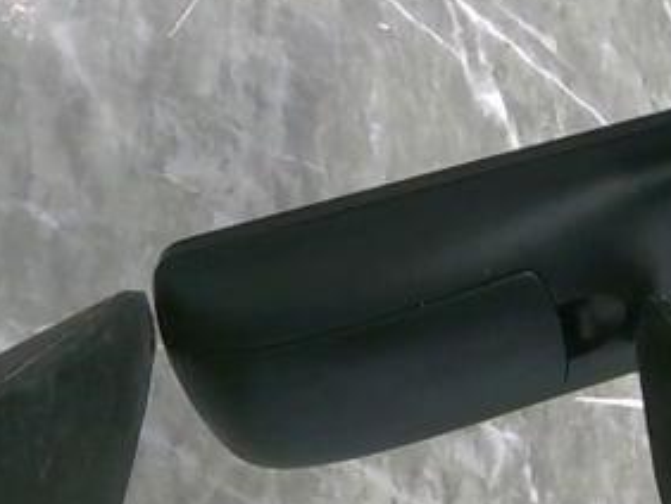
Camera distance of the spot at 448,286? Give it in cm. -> 14.0 cm
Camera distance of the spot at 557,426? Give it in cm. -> 39.2 cm
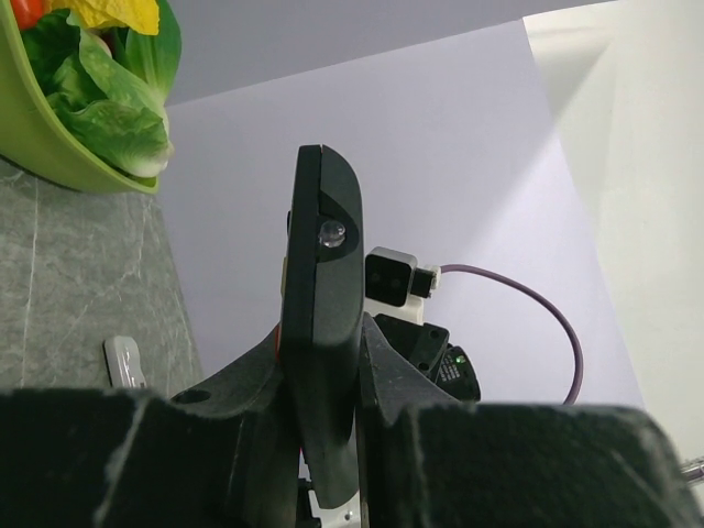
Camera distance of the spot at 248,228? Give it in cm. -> 86.9 cm
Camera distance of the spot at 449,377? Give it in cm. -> 38.6 cm
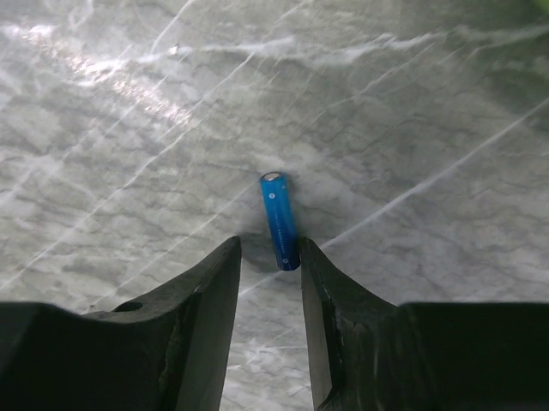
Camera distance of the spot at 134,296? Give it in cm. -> 17.0 cm
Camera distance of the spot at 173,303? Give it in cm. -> 7.7 cm
